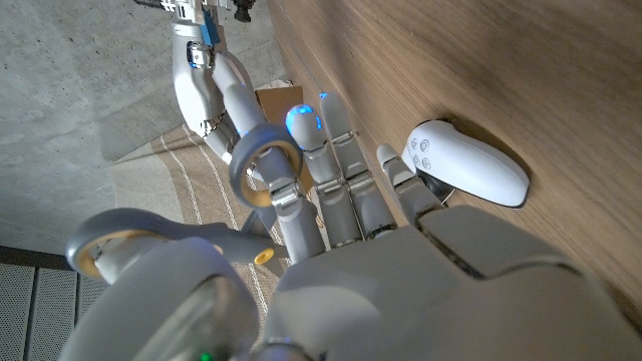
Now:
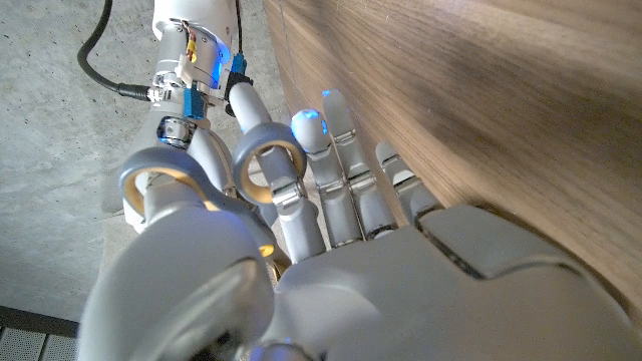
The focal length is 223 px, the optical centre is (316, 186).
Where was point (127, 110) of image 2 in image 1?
[109, 50]
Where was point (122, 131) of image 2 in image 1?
[108, 74]
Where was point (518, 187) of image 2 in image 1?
[473, 96]
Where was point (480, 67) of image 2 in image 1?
out of view
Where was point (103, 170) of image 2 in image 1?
[97, 118]
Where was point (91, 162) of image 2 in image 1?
[83, 110]
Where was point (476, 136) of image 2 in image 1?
[447, 55]
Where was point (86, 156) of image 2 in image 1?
[76, 103]
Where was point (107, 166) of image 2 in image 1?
[100, 113]
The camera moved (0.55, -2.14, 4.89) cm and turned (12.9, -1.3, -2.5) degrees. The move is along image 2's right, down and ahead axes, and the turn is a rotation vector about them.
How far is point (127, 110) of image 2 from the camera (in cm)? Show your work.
In image 1: (109, 50)
Lens distortion: small, but non-square pixels can throw off triangulation
Depth by eye ~ 74.7 cm
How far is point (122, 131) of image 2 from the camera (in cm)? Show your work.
In image 1: (108, 74)
Lens distortion: small, but non-square pixels can throw off triangulation
Depth by eye ~ 77.9 cm
